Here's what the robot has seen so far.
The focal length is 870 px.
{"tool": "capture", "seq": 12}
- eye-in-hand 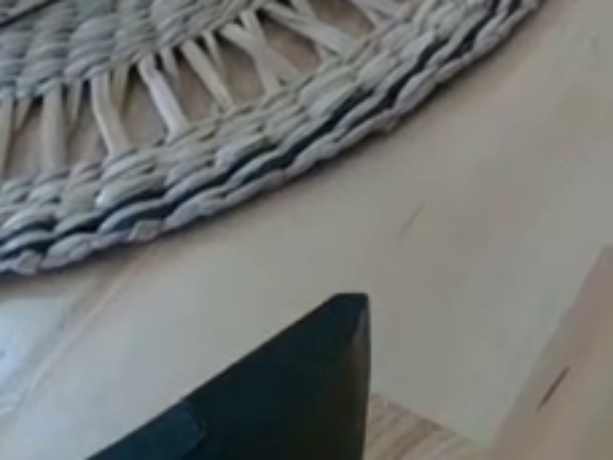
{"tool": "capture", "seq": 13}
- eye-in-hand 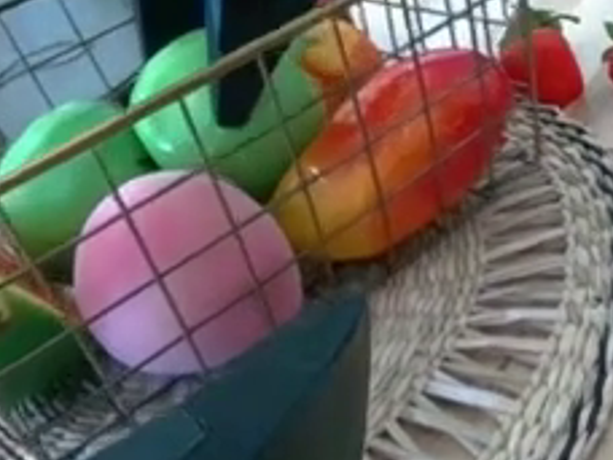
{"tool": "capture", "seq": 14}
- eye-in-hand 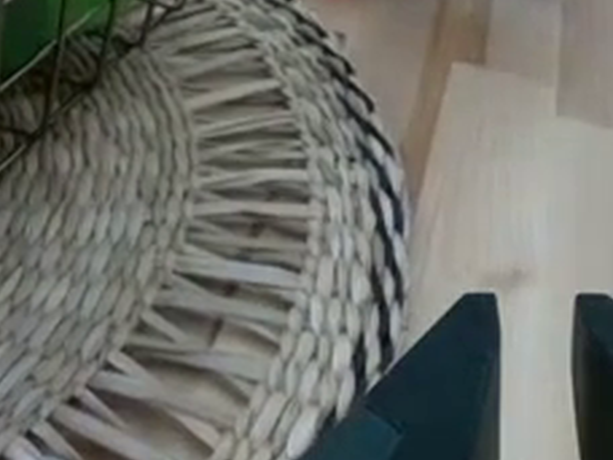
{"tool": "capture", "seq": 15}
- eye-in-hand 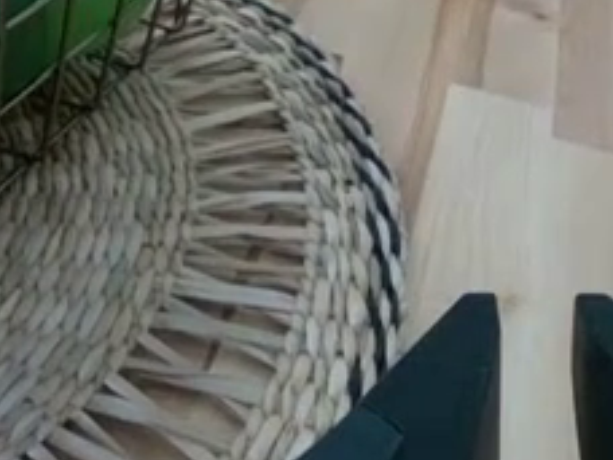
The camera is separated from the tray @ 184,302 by 248 mm.
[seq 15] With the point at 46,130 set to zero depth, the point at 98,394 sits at -54 mm.
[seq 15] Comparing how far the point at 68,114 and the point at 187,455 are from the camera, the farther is the point at 68,114.
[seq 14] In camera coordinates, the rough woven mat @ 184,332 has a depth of 235 mm.
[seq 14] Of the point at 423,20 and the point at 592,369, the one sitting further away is the point at 423,20.
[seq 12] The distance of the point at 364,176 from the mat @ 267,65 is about 49 mm.
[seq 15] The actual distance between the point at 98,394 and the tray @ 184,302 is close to 35 mm.
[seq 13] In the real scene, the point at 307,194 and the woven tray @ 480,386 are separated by 101 mm, point to point.
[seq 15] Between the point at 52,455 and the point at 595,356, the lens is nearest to the point at 595,356.
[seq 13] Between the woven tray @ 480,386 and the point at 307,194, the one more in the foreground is the woven tray @ 480,386.
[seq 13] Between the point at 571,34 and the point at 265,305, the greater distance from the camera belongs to the point at 571,34.
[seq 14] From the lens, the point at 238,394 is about 223 mm away.
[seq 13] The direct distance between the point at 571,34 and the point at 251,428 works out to 464 mm.
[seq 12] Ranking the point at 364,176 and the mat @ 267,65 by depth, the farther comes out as the mat @ 267,65.
